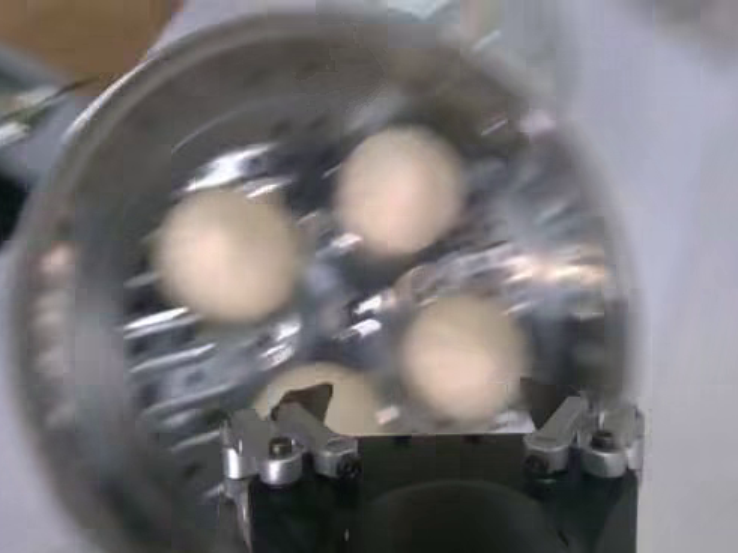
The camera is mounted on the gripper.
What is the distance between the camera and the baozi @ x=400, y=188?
29.5 cm
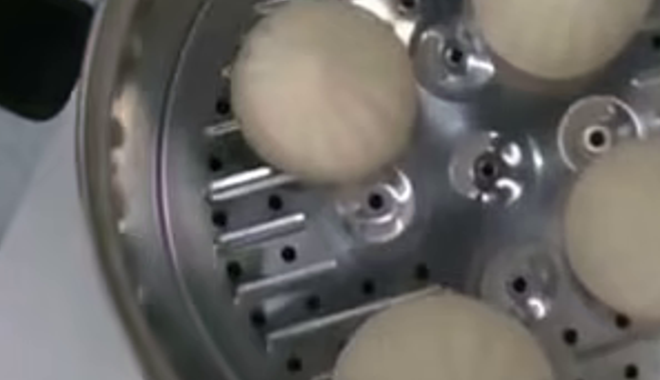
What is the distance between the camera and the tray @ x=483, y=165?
32.4 cm
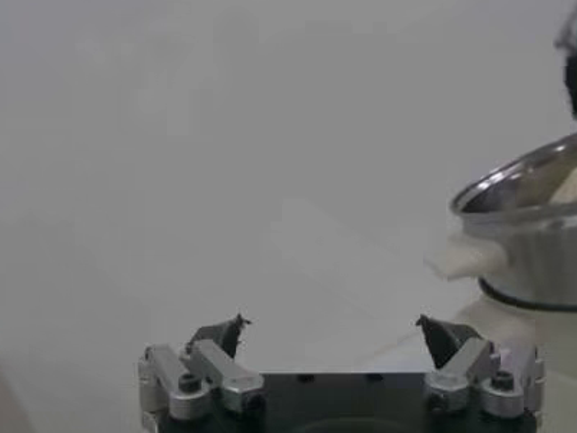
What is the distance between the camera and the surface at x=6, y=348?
65.2 cm
